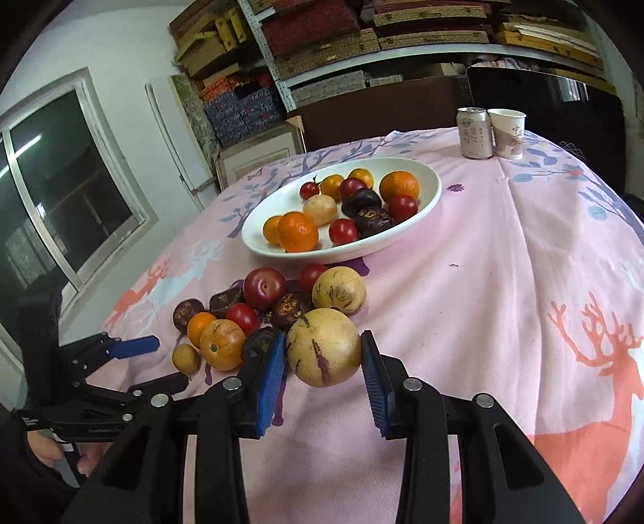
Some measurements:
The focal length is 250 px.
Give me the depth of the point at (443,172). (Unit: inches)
About 13.1 in.
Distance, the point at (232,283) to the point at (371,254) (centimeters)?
I'd say 16.8 cm.
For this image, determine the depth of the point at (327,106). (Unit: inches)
It's about 40.8 in away.
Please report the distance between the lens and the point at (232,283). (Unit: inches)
Its depth is about 11.4 in.
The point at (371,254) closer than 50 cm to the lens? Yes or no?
yes
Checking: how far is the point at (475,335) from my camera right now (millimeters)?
Its depth is about 141 mm.
